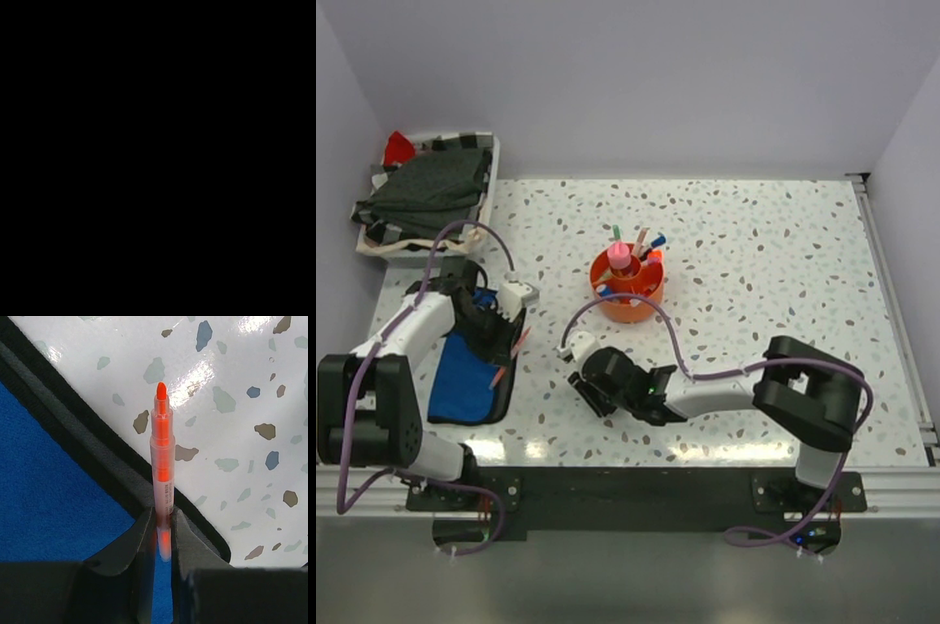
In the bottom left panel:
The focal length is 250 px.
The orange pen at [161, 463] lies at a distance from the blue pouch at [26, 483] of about 93 mm.
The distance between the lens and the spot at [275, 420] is 172 mm.
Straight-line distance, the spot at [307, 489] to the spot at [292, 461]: 36 mm.
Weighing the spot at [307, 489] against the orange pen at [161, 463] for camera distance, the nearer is the orange pen at [161, 463].
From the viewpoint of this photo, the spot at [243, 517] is 205 mm away.
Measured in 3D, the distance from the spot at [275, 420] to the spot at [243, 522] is 89 mm.
